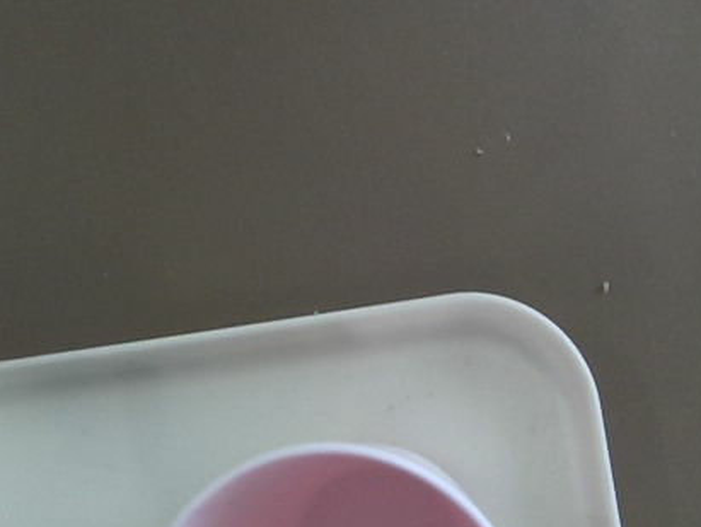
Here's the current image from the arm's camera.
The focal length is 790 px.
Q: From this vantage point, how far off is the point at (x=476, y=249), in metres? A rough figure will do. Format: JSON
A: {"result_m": 0.23}
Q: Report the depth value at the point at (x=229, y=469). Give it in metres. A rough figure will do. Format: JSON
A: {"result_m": 0.23}
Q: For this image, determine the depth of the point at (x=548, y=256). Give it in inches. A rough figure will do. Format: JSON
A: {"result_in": 9}
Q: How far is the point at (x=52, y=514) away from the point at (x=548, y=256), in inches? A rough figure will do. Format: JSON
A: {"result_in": 7}
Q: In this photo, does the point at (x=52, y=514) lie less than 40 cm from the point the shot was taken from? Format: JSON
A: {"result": true}
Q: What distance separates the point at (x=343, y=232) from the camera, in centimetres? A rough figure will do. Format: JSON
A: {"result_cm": 23}
